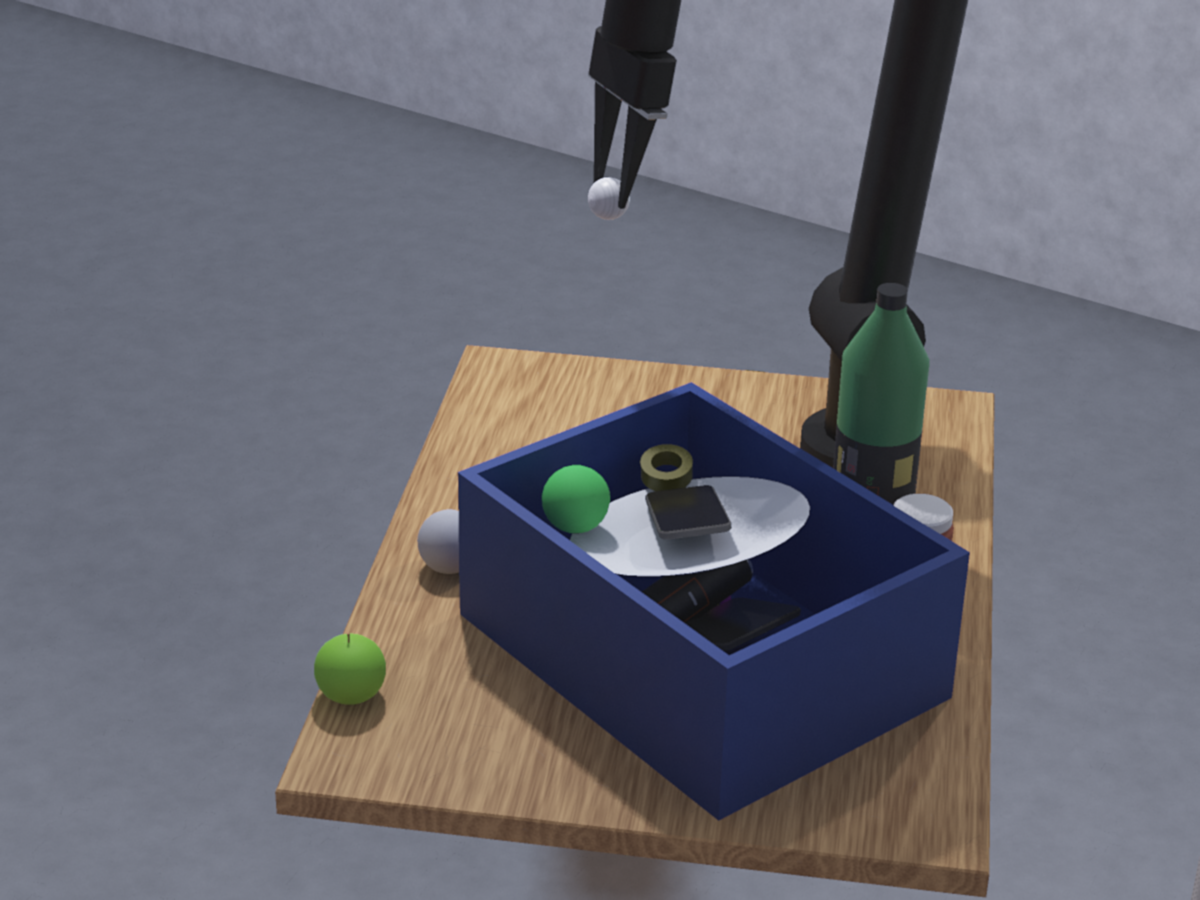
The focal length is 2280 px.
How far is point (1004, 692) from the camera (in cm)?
374.0
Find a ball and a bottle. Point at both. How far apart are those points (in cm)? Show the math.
Ball: pixel (440, 542), depth ~ 233.0 cm
Bottle: pixel (883, 400), depth ~ 228.0 cm
Gap in the image plane ~ 47.0 cm
Depth gap = 233.0 - 228.0 = 5.0 cm
Straight-line distance = sqrt(gap in the image plane**2 + depth gap**2) = sqrt(47.0**2 + 5.0**2) = 47.3 cm
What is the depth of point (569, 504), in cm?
220.2
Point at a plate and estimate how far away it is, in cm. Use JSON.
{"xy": [749, 535], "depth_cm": 220.5}
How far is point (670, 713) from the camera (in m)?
2.052
